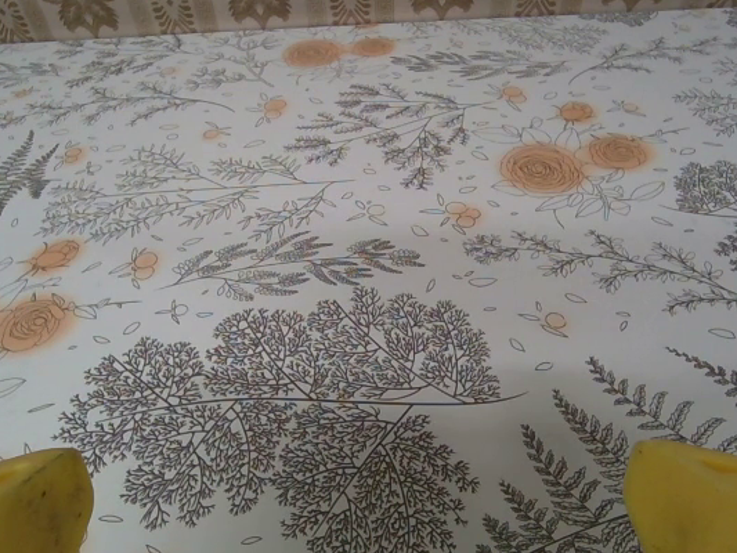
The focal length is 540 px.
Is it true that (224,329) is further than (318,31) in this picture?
No

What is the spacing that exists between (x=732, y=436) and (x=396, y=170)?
0.175m

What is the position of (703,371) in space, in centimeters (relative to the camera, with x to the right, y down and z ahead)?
(11.6, 3.3, 19.0)

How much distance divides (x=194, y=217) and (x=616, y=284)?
189 mm

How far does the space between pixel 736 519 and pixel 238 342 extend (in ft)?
0.552

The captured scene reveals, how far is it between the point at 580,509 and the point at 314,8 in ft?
1.281

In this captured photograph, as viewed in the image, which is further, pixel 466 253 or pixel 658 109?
pixel 658 109

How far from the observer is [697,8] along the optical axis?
0.373 m

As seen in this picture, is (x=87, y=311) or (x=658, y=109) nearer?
(x=87, y=311)

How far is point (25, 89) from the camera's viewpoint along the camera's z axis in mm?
350

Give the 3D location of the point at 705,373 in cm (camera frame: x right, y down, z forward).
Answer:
(11.7, 3.4, 19.0)

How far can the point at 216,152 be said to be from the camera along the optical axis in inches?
11.42

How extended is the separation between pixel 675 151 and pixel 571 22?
150 millimetres

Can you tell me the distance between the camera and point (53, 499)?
82mm

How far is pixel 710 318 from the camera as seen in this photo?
0.672 ft

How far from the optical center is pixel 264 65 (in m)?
0.351

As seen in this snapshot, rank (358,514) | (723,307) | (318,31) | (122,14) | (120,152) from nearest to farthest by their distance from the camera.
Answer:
(358,514) → (723,307) → (120,152) → (318,31) → (122,14)

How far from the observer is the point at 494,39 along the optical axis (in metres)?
0.359

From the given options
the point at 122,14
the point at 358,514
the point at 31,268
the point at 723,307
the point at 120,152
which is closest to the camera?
the point at 358,514

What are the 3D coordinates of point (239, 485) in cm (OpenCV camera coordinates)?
(-4.1, 6.7, 17.1)

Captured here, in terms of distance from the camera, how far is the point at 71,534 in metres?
0.087

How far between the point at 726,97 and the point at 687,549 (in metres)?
0.302

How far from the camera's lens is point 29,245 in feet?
0.818
